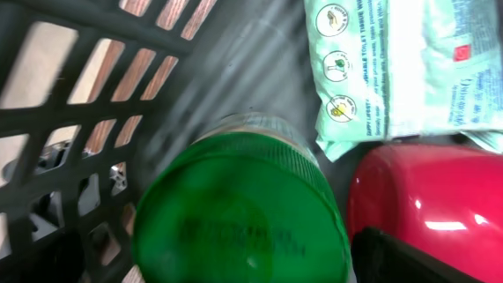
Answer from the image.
approach-axis distance from the jaw tips to the package at (406,48) = 3 cm.
the package at (406,48) left/right from fingers = 7 cm to the right.
